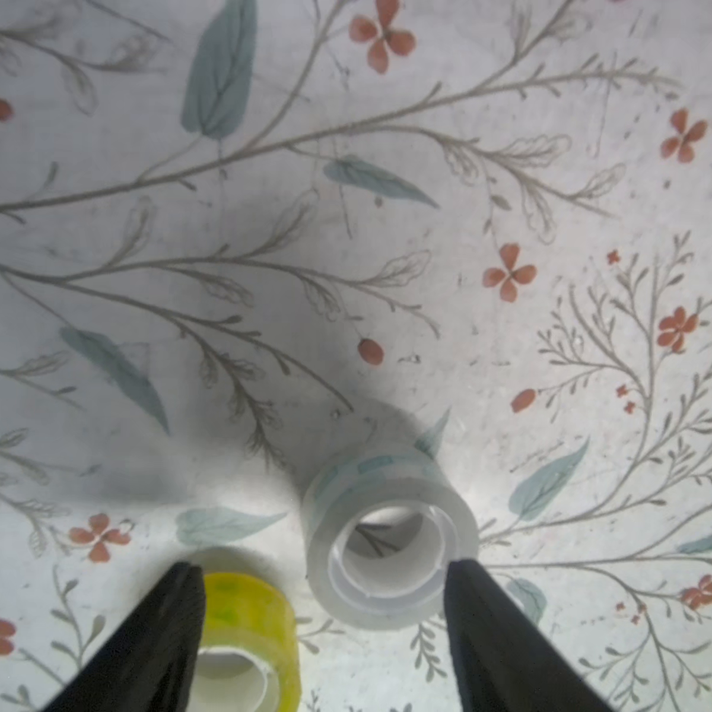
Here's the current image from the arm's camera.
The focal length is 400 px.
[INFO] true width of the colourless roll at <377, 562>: 4.6 cm
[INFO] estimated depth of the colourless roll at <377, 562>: 12.3 cm
